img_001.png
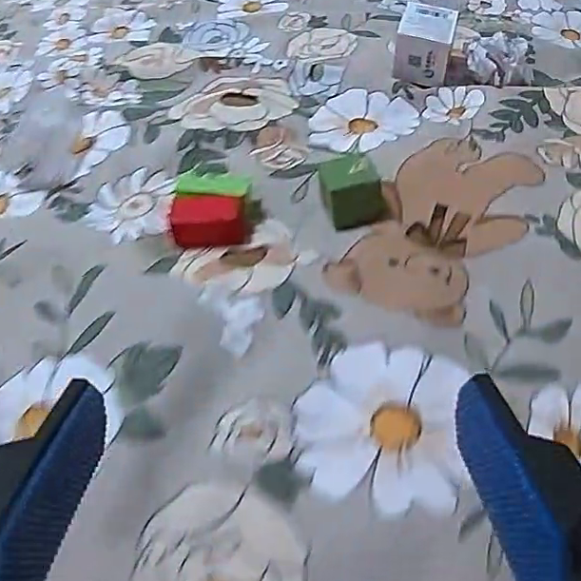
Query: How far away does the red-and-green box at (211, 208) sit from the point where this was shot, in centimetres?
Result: 31.5cm
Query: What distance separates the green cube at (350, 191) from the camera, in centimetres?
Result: 31.3cm
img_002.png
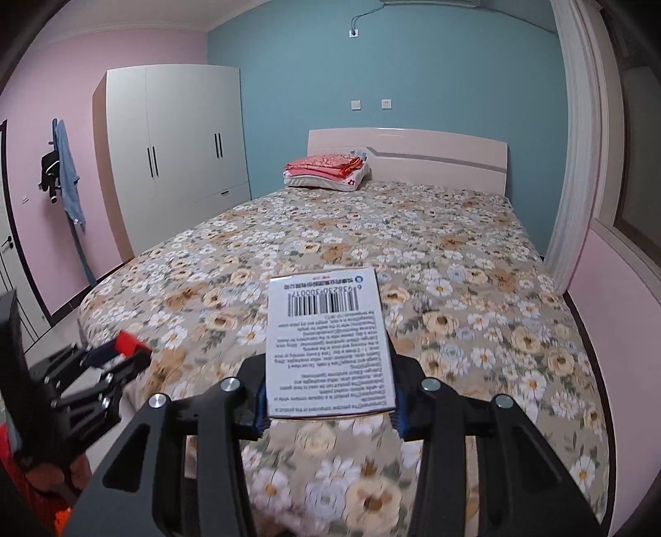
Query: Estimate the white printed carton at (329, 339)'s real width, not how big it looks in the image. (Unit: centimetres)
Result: 4.4cm
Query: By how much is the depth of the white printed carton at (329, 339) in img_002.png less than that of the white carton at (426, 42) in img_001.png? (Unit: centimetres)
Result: 31.8cm
